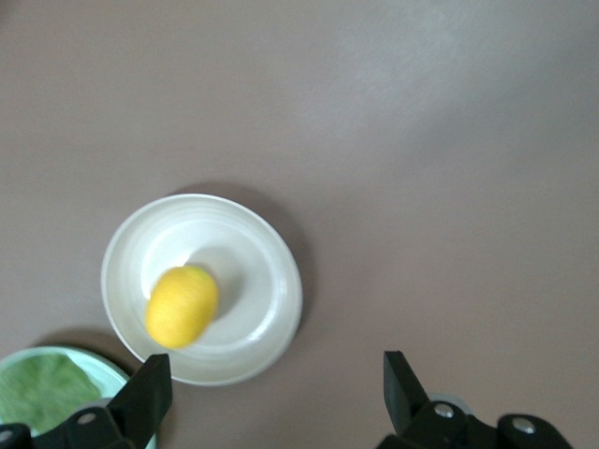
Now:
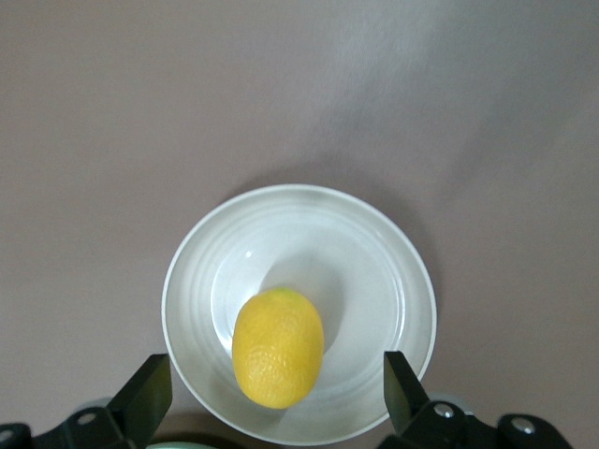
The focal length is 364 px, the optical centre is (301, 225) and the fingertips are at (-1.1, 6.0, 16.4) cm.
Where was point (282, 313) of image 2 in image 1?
[189, 285]
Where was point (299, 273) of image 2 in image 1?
[215, 259]
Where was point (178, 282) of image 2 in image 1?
[126, 237]
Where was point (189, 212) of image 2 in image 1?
[151, 188]
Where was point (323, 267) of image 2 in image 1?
[233, 261]
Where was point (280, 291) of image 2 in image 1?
[194, 269]
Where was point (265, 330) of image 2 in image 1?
[173, 292]
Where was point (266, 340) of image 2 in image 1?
[171, 299]
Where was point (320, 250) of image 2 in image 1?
[235, 248]
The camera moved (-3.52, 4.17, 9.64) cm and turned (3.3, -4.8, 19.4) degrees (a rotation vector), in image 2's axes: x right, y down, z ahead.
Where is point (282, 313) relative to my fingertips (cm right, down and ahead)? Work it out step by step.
Match in image 1: (189, 285)
Lens distortion: small
Corrected for the turn = (189, 285) rotated by (-3.3, 4.8, -19.4) degrees = (249, 334)
Shift in x = 249 - 282 = -33 px
Pixels from centre = 249 - 301 = -52 px
Depth = (focal length × move right - pixels from centre × move ahead) / shift = (364 × (-3.52) - (-52) × 9.64) / (-33) = (-1281.28 - (-501.28)) / (-33) = -780 / (-33) = 23.6 cm
Right of the camera = (x - centre x) × depth / focal length = (282 - 301) × 23.6 / 364 = -1.2 cm
Down from the camera = (y - centre y) × depth / focal length = (313 - 225) × 23.6 / 364 = 5.7 cm
From the fingertips = (right, down, depth) - fingertips = (-1.2, 5.7, 23.6) - (-1.1, 6.0, 16.4) = (-0.1, -0.3, 7.2) cm
Between the fingers? no
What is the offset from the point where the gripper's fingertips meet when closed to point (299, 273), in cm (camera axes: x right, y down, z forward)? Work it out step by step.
Match in image 1: (215, 259)
Lens distortion: small
Corrected for the turn = (215, 259) rotated by (-3.3, 4.8, -19.4) degrees = (265, 301)
Shift in x = 265 - 299 = -34 px
Pixels from centre = 265 - 301 = -36 px
Depth = (focal length × move right - pixels from centre × move ahead) / shift = (364 × (-3.52) - (-36) × 9.64) / (-34) = (-1281.28 - (-347.04)) / (-34) = -934.24 / (-34) = 27.5 cm
Right of the camera = (x - centre x) × depth / focal length = (299 - 301) × 27.5 / 364 = -0.2 cm
Down from the camera = (y - centre y) × depth / focal length = (273 - 225) × 27.5 / 364 = 3.6 cm
From the fingertips = (right, down, depth) - fingertips = (-0.2, 3.6, 27.5) - (-1.1, 6.0, 16.4) = (0.9, -2.4, 11.1) cm
Between the fingers? no
